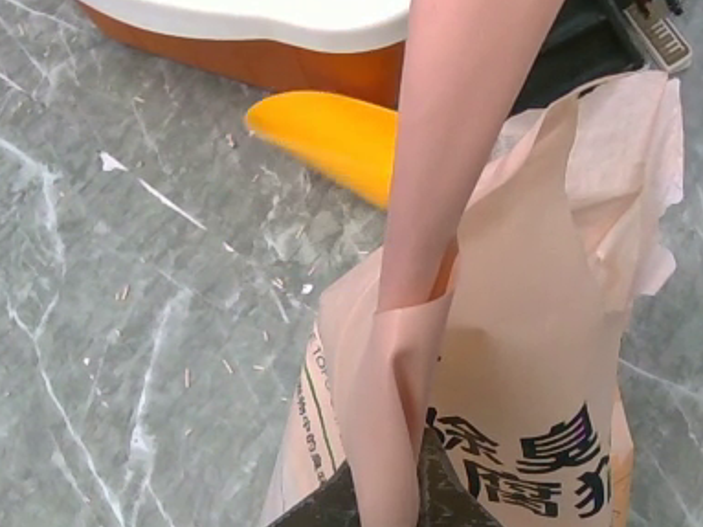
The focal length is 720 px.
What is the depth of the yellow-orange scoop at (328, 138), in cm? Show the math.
Real span ≈ 4.0 cm
Edge pixels: (312, 166), (352, 100)
Span in pixels = sqrt((352 - 312)^2 + (166 - 100)^2) = 77 px
Distance = focal length * real span / span in pixels = 720 * 4.0 / 77 = 37.4 cm
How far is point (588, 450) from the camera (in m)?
0.171
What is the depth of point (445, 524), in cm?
9.3
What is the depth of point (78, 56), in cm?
48.7
